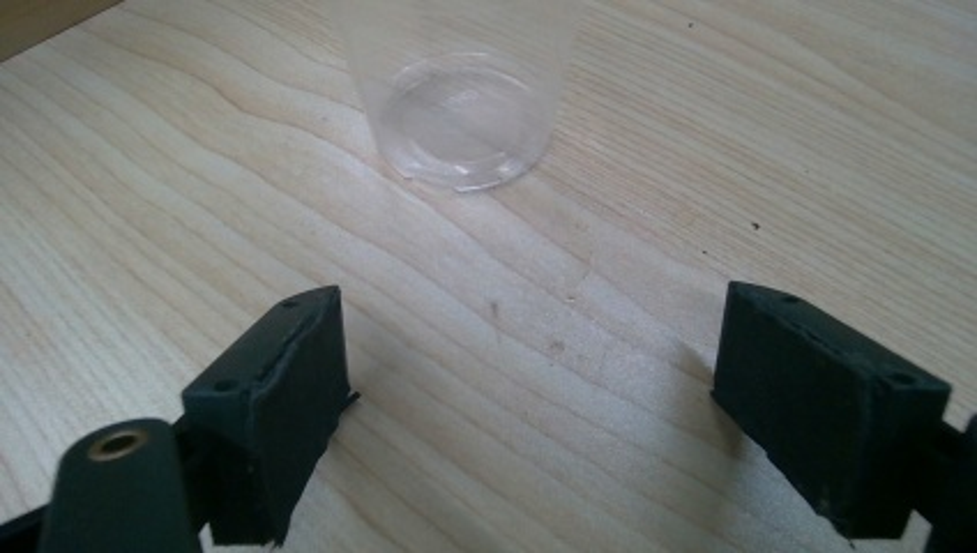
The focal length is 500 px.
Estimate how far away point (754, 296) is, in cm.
7.8
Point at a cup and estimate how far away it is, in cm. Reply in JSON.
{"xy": [457, 61], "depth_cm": 9.7}
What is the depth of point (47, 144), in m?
0.136
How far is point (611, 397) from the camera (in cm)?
10.1
